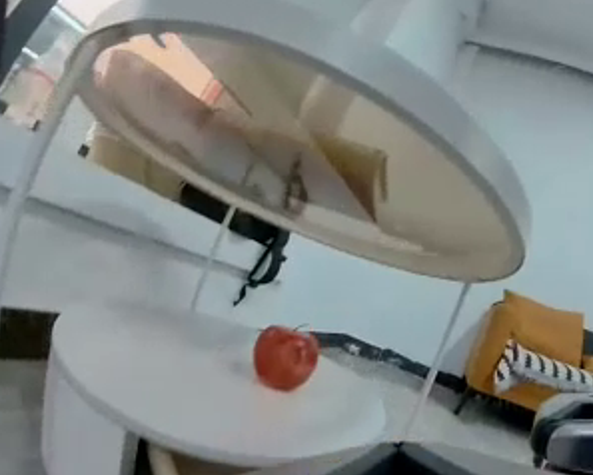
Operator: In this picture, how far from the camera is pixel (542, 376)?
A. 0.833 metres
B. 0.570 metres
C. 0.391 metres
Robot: A
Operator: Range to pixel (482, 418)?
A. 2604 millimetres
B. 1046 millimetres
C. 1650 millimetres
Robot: B
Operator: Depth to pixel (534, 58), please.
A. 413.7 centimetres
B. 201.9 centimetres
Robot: B
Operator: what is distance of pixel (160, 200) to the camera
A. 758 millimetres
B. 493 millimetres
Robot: A
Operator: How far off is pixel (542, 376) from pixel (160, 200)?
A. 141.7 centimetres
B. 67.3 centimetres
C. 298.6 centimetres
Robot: A
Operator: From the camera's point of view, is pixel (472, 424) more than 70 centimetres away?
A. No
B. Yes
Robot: B
